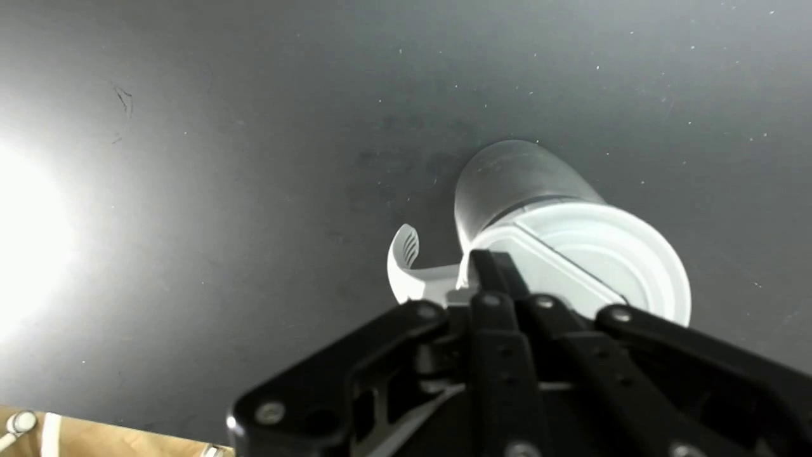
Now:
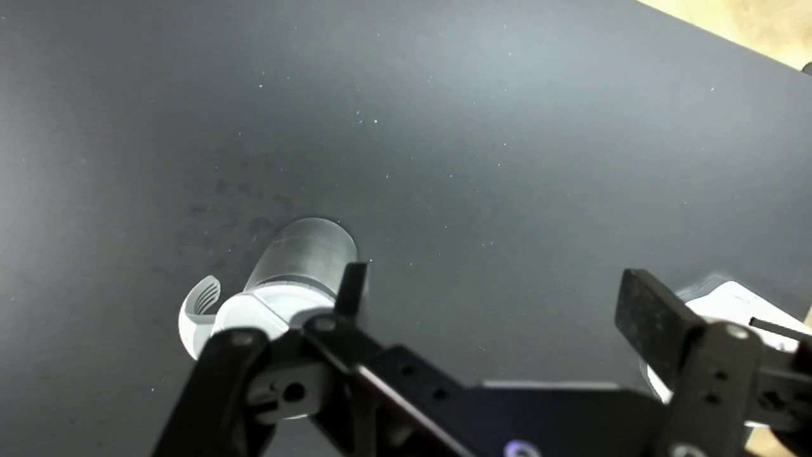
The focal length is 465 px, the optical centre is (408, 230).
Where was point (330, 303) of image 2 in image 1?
[640, 223]
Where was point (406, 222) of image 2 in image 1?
[631, 126]
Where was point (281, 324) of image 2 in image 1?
[567, 264]
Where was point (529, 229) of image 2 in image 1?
out of view
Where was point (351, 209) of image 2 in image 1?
[551, 121]
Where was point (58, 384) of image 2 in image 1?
[258, 365]
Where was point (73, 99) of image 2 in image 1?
[218, 53]
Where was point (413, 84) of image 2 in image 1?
out of view
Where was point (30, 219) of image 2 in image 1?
[203, 196]
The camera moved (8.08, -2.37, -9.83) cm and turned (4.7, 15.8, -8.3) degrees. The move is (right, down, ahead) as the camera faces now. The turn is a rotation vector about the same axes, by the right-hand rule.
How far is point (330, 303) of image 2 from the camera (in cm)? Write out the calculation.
Match in image 1: (640, 223)
Lens distortion: small
Corrected for the turn = (640, 223) rotated by (-4.7, -15.8, 8.3) degrees = (493, 282)
Parallax in x = 493 - 330 = 163 px
Pixels from centre = 493 - 408 = 85 px
Depth = (focal length * move right - pixels from centre * move ahead) / parallax = (465 * 8.08 - 85 * (-9.83)) / 163 = (3757.2 - (-835.55)) / 163 = 4592.75 / 163 = 28.2 cm
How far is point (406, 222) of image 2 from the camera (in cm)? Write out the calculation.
Match in image 1: (631, 126)
Lens distortion: small
Corrected for the turn = (631, 126) rotated by (-4.7, -15.8, 8.3) degrees = (496, 194)
Parallax in x = 496 - 406 = 90 px
Pixels from centre = 496 - 408 = 88 px
Depth = (focal length * move right - pixels from centre * move ahead) / parallax = (465 * 8.08 - 88 * (-9.83)) / 90 = (3757.2 - (-865.04)) / 90 = 4622.24 / 90 = 51.4 cm
